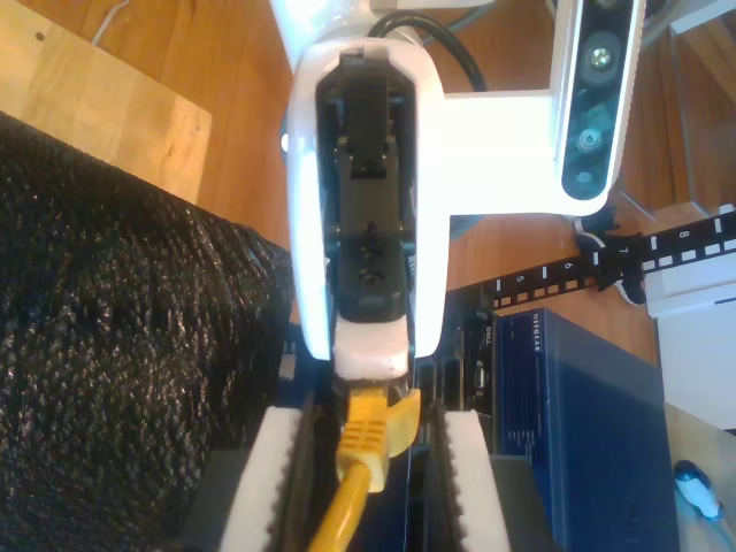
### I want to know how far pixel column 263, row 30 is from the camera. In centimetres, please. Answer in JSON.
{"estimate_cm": 199.7}

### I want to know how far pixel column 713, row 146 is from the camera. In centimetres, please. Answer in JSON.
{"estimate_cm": 365.9}

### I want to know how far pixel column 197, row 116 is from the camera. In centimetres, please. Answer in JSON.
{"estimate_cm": 72.6}

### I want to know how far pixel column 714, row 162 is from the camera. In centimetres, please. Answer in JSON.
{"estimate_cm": 362.9}

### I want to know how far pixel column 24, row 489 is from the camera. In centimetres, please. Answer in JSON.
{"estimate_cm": 45.4}

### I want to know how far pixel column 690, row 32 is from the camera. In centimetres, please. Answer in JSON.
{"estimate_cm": 356.1}

